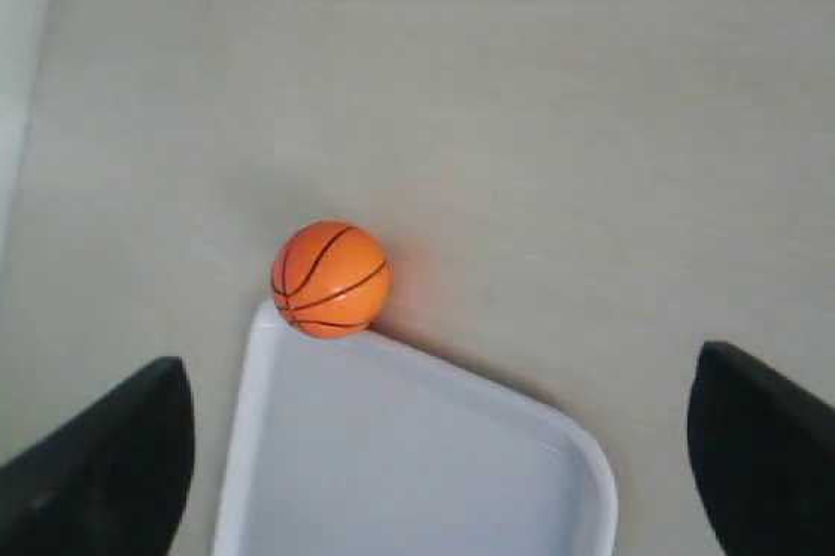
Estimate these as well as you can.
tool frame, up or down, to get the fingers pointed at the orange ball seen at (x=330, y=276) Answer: down
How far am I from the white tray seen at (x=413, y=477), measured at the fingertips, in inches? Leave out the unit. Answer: 9.8
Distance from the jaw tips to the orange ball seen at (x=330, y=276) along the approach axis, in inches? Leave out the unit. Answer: 7.6
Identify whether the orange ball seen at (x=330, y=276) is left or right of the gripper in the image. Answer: left
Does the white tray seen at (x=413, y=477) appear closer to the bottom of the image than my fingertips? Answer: yes
